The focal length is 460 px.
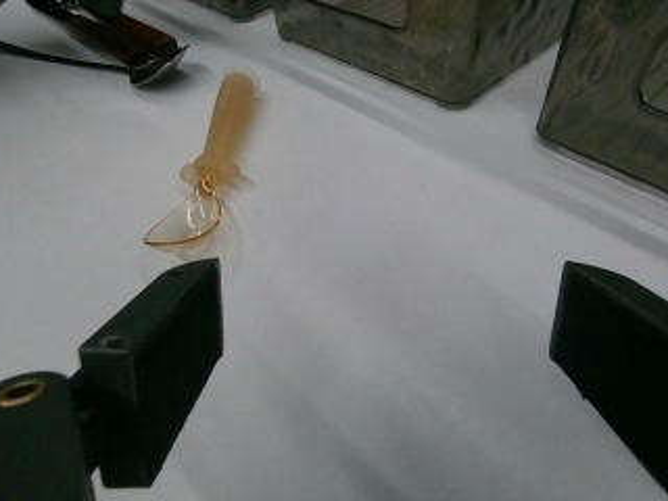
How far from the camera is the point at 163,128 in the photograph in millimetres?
245

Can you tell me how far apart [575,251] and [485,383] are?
6.5 centimetres

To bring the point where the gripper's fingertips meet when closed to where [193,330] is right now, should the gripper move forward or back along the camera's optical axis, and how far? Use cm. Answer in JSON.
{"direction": "back", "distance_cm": 3.1}

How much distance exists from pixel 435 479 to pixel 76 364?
121mm

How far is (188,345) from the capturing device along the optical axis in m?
0.08

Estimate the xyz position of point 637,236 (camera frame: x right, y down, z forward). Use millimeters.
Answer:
(113, -5, 166)

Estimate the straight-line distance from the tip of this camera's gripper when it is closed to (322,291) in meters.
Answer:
0.06

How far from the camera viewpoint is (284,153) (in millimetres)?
219

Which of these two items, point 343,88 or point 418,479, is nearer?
point 418,479

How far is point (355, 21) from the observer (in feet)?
0.79

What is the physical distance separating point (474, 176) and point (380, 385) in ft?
0.34

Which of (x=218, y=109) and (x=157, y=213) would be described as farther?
(x=218, y=109)

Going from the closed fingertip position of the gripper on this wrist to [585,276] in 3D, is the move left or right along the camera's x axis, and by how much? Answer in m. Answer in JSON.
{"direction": "right", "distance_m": 0.038}

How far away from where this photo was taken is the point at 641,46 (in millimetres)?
153

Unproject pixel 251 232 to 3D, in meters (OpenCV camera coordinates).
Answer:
(-0.034, -0.007, 0.187)

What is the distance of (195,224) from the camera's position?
19.2 cm

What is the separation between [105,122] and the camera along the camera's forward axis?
0.26 meters

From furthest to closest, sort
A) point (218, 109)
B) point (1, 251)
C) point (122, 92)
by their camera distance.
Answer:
point (122, 92), point (218, 109), point (1, 251)

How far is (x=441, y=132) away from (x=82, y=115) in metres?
0.20

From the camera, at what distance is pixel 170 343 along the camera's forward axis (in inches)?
2.87

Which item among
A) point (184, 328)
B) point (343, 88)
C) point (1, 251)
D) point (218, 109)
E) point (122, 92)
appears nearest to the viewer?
point (184, 328)

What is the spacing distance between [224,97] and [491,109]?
5.33 inches

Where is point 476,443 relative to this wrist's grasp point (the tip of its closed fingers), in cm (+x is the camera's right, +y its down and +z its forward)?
(2.9, 4.7, 1.2)

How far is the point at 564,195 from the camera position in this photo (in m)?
0.18

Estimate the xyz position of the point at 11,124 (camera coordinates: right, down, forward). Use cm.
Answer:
(-18.7, -7.3, 26.5)

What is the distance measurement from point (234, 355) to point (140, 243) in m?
0.07

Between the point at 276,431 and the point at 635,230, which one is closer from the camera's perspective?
the point at 276,431
